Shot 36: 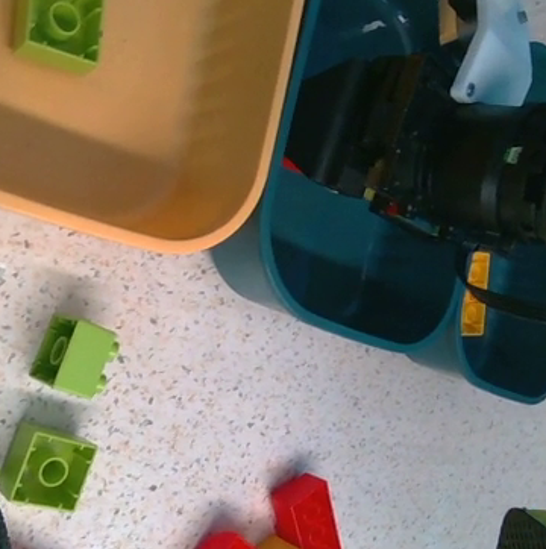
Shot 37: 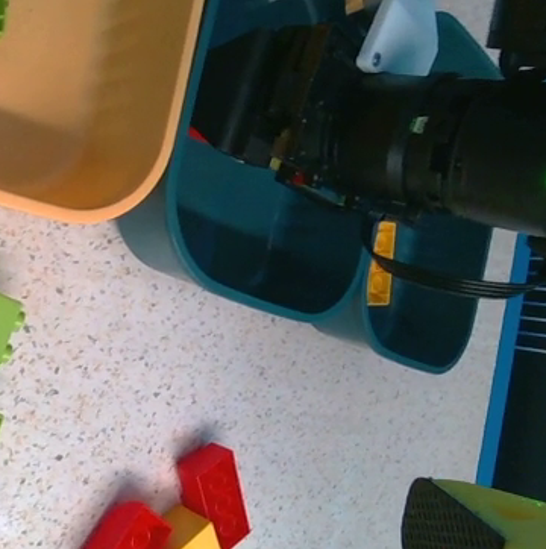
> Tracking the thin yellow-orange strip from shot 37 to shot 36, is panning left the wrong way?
yes
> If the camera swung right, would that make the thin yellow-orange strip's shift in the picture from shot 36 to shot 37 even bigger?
yes
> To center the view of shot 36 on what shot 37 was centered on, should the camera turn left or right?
right
